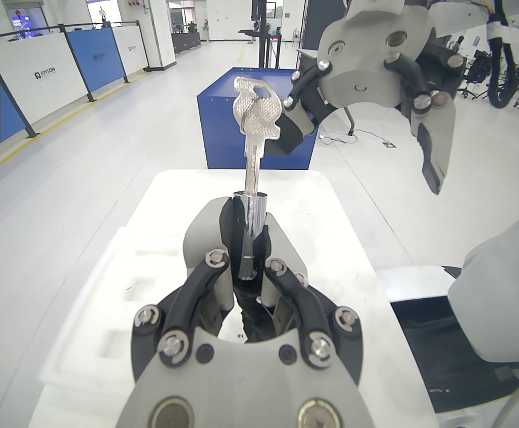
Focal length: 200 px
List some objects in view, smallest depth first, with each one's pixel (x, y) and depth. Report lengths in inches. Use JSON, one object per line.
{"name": "white foam tray", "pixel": [91, 352], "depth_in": 10.9}
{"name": "blue box", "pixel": [224, 142], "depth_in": 27.7}
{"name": "blue partition panel", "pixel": [96, 52], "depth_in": 126.7}
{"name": "white partition panel", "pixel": [128, 39], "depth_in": 158.8}
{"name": "green potted plant", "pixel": [191, 27], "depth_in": 217.3}

